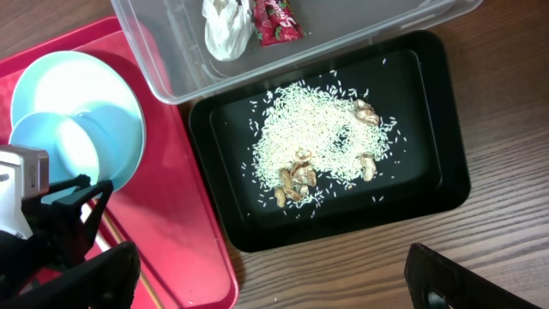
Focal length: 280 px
Tell me if the black tray would slide into a 8 inches opening without touching the sides.
A. Yes B. No
B.
Estimate how far from the lens the black tray is.
A. 4.3 inches B. 12.0 inches C. 7.2 inches
B.
